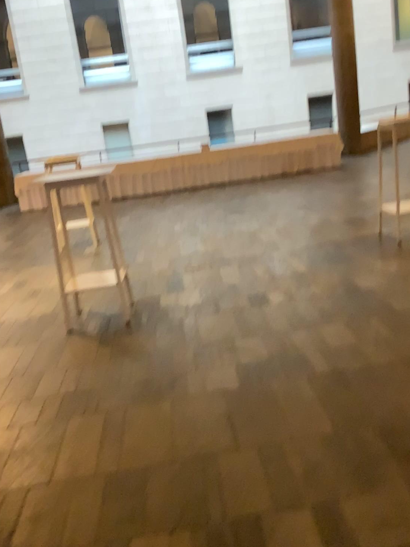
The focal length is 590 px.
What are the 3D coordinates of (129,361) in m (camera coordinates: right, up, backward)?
(-0.49, -0.58, -3.93)

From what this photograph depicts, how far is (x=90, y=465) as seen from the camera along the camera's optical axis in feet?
9.17

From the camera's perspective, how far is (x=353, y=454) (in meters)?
2.58

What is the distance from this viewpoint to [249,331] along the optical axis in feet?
13.6

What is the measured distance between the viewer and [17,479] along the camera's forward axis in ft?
9.07

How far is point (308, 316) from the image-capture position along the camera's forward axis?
4235 millimetres

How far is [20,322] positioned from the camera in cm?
502

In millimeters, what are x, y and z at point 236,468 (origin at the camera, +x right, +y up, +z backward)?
(136, -850, -2615)

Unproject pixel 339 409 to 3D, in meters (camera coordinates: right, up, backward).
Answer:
(0.67, -0.68, -2.96)

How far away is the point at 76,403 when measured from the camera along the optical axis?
343 centimetres

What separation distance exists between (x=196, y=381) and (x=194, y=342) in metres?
0.61

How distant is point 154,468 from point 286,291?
2419mm

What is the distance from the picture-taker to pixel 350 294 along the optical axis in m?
4.55

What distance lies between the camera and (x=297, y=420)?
2.92 metres
